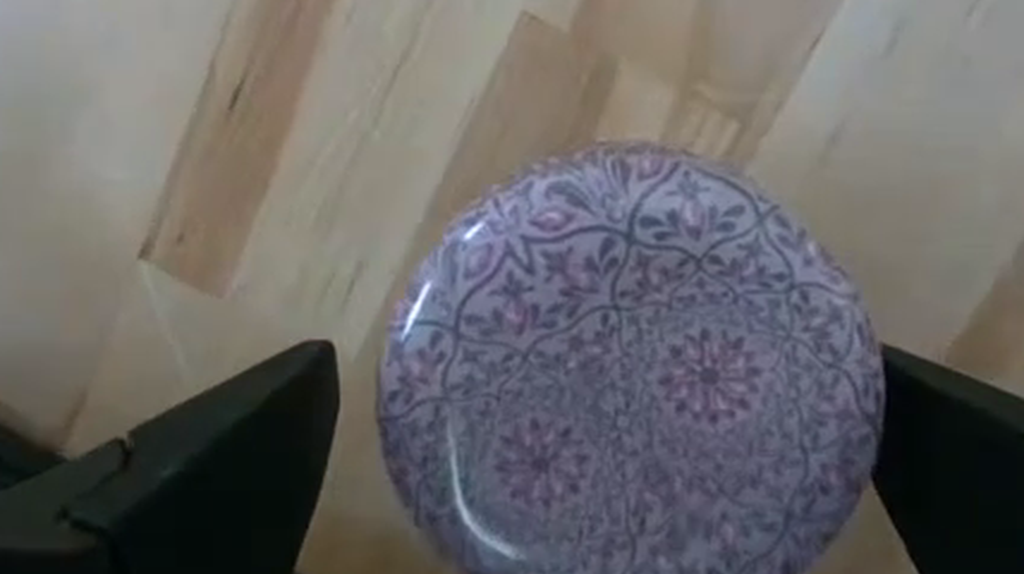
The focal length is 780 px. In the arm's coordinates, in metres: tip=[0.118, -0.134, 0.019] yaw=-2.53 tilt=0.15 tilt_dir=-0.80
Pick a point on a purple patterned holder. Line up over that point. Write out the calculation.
Purple patterned holder: at (632, 383)
Spot straight below the gripper: (597, 375)
Gap right in the image ~ 0.003 m
Gap up in the image ~ 0.006 m
Image right, in the arm's axes = (cos(yaw), sin(yaw)) = (cos(-2.53), sin(-2.53)) = (-0.819, -0.574)
Image up, in the arm's axes = (-sin(yaw), cos(yaw)) = (0.574, -0.819)
Move = gap right * image right + gap up * image up = 0.003 * (-0.819, -0.574) + 0.006 * (0.574, -0.819) = (0.001, -0.007) m
Target = tip + move = (0.118, -0.134) + (0.001, -0.007) = (0.119, -0.141) m
Distance to move = sqrt(0.001**2 + (-0.007)**2) = 0.007 m
Lined up already (within 0.02 m)? 0.007 < 0.02, so yes
